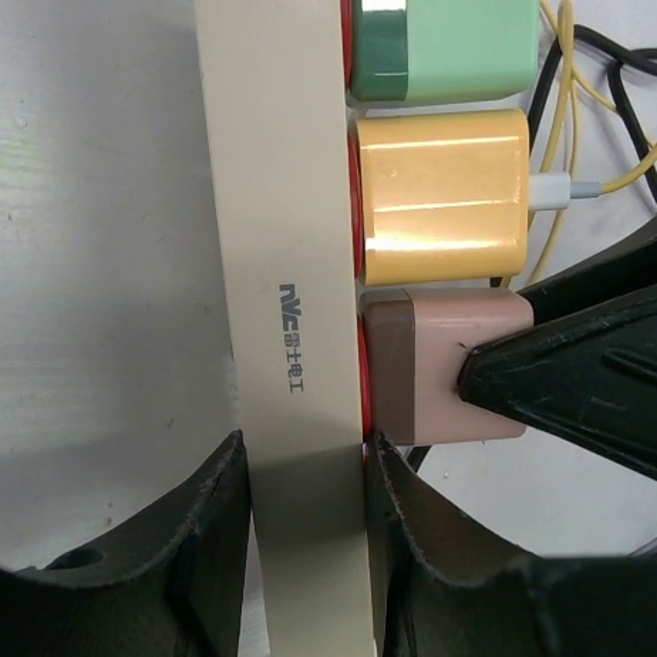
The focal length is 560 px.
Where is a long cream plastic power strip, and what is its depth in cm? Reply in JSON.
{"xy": [272, 70], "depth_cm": 10.8}
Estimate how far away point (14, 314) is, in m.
0.155
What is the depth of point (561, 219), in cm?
31.7
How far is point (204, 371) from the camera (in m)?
0.192
